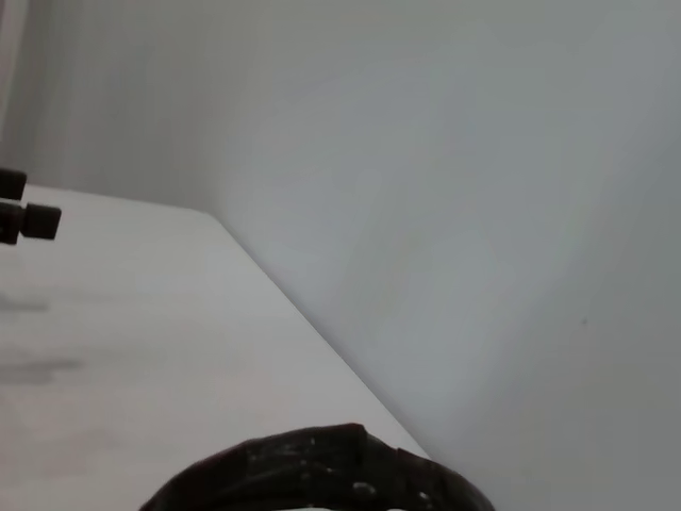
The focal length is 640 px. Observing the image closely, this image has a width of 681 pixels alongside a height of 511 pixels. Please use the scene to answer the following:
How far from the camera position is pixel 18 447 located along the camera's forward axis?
360mm

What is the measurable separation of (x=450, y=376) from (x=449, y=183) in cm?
15.2

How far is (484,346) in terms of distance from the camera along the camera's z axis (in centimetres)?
48.3

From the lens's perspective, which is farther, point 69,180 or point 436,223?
point 69,180

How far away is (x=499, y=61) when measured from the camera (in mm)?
485

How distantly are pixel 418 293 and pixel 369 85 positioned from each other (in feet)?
0.65

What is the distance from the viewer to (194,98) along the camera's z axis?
830 mm

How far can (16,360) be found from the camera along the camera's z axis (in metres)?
0.42

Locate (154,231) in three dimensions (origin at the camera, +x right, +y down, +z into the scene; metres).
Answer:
(-0.200, -0.026, 0.669)

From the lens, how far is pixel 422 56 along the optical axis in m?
0.54

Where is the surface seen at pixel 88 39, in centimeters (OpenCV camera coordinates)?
(-44.1, -37.0, 110.9)

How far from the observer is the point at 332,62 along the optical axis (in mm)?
628

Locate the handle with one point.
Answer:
[320,468]

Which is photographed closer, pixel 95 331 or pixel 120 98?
pixel 95 331

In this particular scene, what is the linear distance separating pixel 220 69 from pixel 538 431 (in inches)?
22.04

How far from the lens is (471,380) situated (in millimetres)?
491

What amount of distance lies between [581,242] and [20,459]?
36.2 cm

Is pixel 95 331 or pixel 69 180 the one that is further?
pixel 69 180
